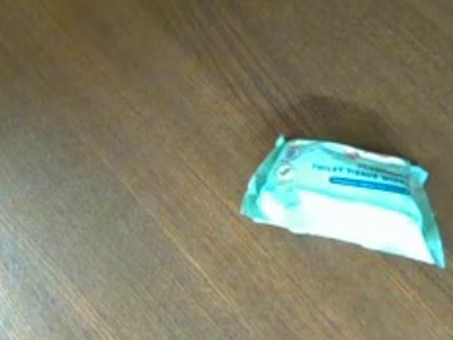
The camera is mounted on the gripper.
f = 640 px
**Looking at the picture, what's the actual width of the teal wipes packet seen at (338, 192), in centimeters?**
I'd put it at 5.7 centimeters.

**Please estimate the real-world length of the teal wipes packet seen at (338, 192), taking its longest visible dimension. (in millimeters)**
112 millimeters, roughly.

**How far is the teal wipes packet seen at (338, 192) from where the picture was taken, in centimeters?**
39.0 centimeters from the camera.

